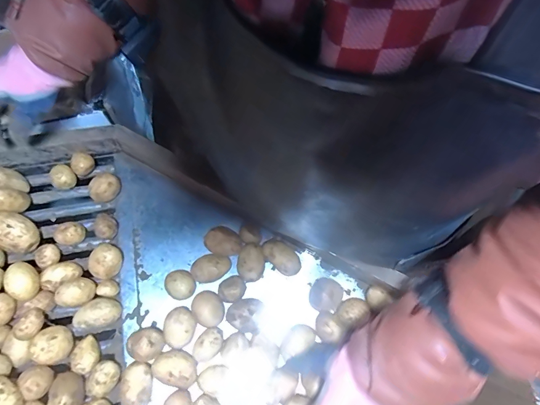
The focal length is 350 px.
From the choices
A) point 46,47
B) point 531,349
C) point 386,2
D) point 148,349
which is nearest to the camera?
point 386,2

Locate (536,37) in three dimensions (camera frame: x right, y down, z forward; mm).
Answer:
(97, -60, 128)

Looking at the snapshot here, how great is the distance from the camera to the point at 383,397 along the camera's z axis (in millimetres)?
342

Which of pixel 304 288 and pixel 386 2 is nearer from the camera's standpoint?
pixel 386 2

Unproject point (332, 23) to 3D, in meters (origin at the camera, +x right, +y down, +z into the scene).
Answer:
(0.024, -0.069, 0.134)

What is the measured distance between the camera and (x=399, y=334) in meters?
0.352

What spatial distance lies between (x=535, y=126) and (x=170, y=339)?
458 millimetres

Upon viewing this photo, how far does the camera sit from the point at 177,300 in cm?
51.8

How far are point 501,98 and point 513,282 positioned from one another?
199 mm

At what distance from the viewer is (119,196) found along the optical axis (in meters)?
0.573

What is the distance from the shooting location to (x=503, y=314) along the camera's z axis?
28.9 cm

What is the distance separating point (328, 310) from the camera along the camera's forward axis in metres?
0.496

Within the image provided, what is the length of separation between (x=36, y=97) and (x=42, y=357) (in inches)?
12.95

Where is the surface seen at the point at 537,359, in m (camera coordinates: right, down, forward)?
(0.215, 0.127, 0.285)

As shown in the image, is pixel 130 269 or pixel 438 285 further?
pixel 130 269

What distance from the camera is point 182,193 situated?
1.884 feet

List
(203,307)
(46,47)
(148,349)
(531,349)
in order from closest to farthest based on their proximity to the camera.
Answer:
(531,349) < (46,47) < (148,349) < (203,307)

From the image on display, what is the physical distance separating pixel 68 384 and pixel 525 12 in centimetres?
54.2

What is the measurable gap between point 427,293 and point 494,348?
0.081m

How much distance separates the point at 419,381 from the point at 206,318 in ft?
0.927

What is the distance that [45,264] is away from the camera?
512 millimetres

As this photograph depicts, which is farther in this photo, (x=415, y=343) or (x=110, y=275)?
(x=110, y=275)

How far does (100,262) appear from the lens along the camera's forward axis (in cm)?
50.3
